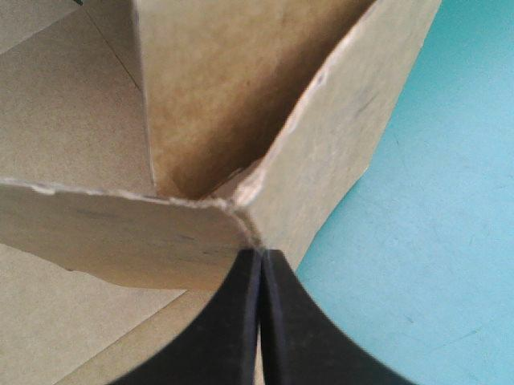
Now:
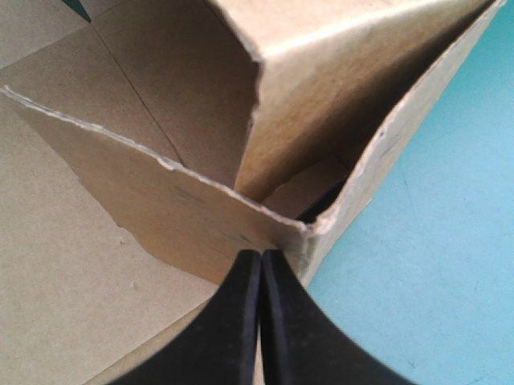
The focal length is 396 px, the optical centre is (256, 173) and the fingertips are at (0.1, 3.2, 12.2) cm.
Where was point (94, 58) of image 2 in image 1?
[86, 41]
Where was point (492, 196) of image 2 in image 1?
[485, 149]
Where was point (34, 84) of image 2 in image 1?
[29, 70]
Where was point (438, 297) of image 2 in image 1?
[433, 253]
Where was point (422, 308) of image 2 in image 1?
[418, 264]
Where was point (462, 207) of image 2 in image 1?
[455, 162]
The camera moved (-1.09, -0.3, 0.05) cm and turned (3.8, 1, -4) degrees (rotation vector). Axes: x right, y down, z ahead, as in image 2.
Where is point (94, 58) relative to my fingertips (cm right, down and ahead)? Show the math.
Match in image 1: (86, 41)
Lens distortion: small
Without the rotation = (86, 41) rotated by (-3.8, -1, 4) degrees = (90, 57)
Disparity in x = 90 - 94 = -4 px, too small to triangulate
Estimated depth ≈ 31.3 cm
Right of the camera = (x - centre x) × depth / focal length = (94 - 256) × 31.3 / 396 = -12.8 cm
Down from the camera = (y - centre y) × depth / focal length = (58 - 173) × 31.3 / 396 = -9.1 cm
Offset = (right, down, depth) - fingertips = (-12.8, -9.1, 31.3) - (0.1, 3.2, 12.2) = (-12.9, -12.3, 19.1) cm
Between the fingers? no
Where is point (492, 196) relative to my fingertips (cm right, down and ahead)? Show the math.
Match in image 1: (485, 149)
Lens distortion: small
Without the rotation = (485, 149) rotated by (-3.8, -1, 4) degrees = (476, 191)
Disparity in x = 476 - 492 = -16 px
Pixels from centre = 476 - 256 = 220 px
Depth = (focal length × move right - pixels from centre × move ahead) / disparity = (396 × (-1.09) - 220 × 0.05) / (-16) = (-431.64 - 11) / (-16) = -442.64 / (-16) = 27.7 cm
Right of the camera ≈ 16.4 cm
Down from the camera ≈ 1.5 cm
Offset = (right, down, depth) - fingertips = (16.4, 1.5, 27.7) - (0.1, 3.2, 12.2) = (16.3, -1.7, 15.5) cm
Between the fingers? no
